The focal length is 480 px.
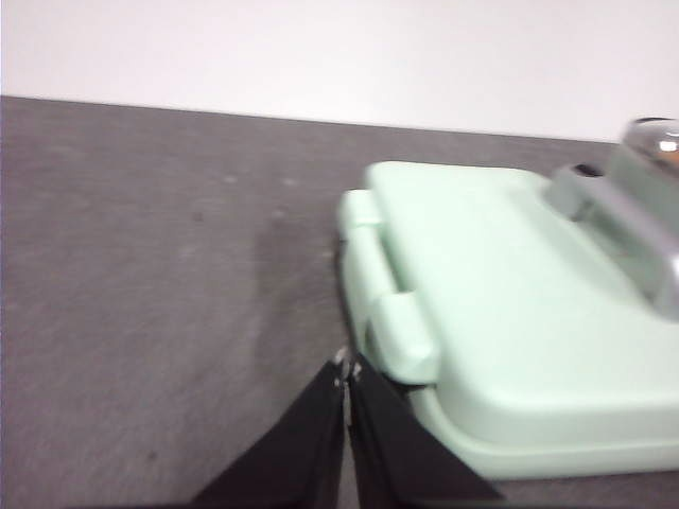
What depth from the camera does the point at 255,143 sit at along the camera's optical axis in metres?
0.615

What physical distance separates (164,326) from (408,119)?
0.522 m

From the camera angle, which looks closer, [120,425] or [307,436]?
[307,436]

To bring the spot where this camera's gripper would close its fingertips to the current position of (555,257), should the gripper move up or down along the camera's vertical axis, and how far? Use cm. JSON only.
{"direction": "up", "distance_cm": 2.8}

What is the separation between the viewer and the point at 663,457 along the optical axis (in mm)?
258

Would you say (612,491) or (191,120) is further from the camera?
(191,120)

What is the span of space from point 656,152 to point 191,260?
1.172ft

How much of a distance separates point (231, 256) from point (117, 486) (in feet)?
0.678

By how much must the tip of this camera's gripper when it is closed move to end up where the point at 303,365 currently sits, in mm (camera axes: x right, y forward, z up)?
(-30, 203, -45)

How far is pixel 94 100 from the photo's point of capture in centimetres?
64.5

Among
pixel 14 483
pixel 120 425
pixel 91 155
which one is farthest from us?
pixel 91 155

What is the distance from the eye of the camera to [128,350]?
1.037 feet

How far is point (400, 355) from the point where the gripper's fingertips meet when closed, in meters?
0.126

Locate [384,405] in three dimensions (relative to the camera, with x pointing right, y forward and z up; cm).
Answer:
(0.7, 9.2, -2.9)

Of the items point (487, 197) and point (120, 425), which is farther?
point (487, 197)

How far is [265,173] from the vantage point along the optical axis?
55.1cm

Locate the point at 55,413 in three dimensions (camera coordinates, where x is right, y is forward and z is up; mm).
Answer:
(-165, 273, -89)

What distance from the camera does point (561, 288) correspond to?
283mm

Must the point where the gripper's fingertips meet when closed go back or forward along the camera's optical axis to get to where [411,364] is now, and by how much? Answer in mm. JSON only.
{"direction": "forward", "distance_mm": 119}

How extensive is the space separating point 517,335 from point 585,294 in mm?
66

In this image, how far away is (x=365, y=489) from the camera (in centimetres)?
9.6

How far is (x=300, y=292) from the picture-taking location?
0.387m

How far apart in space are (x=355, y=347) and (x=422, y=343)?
0.357 feet

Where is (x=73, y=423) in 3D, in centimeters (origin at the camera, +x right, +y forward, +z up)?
(-15.2, 27.0, -9.4)

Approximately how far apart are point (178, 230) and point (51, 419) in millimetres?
200

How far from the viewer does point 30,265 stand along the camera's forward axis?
37.0 cm

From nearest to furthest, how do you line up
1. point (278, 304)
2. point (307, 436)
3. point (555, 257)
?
point (307, 436) → point (555, 257) → point (278, 304)
